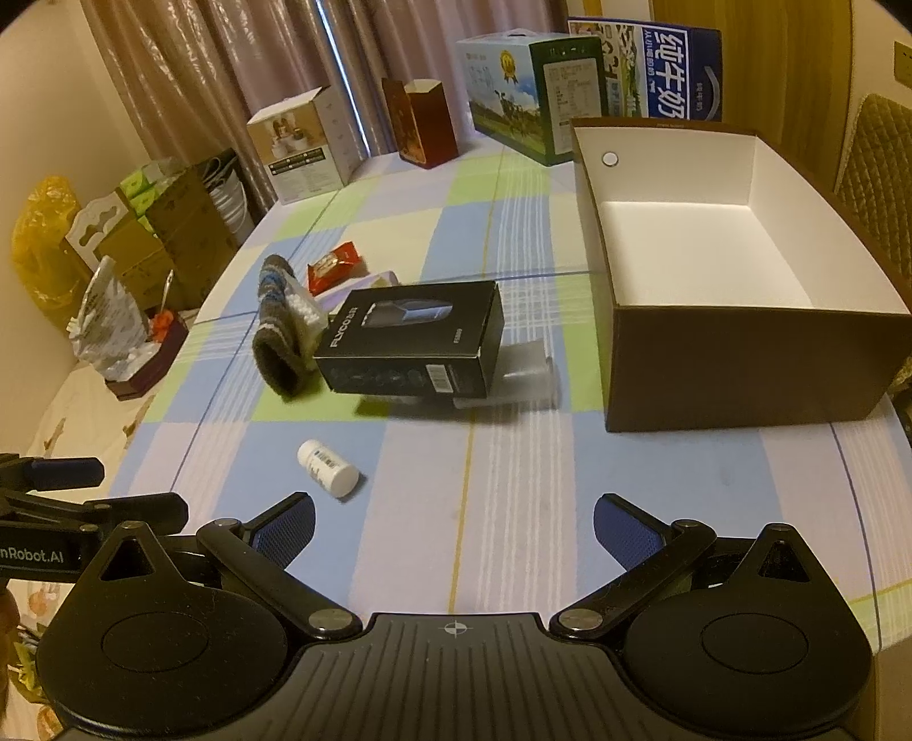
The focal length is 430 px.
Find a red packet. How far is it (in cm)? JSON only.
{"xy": [336, 265], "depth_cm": 46.0}
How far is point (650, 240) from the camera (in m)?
0.405
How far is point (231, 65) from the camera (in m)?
1.061
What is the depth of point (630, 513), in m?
0.106
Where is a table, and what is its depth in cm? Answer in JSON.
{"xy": [513, 512], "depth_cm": 26.6}
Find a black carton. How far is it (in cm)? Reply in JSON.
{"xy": [411, 337], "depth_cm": 28.2}
